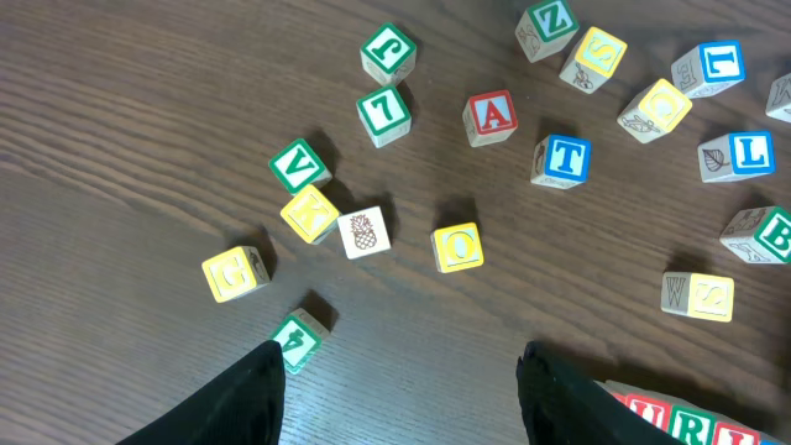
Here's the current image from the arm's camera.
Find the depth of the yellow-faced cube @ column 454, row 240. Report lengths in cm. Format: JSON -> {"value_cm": 27.4}
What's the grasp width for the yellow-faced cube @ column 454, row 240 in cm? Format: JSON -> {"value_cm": 3.2}
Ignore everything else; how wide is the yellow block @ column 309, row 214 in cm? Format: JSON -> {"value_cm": 3.0}
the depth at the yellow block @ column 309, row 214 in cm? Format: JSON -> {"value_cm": 27.5}
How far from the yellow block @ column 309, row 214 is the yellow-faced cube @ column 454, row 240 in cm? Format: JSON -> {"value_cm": 10.0}
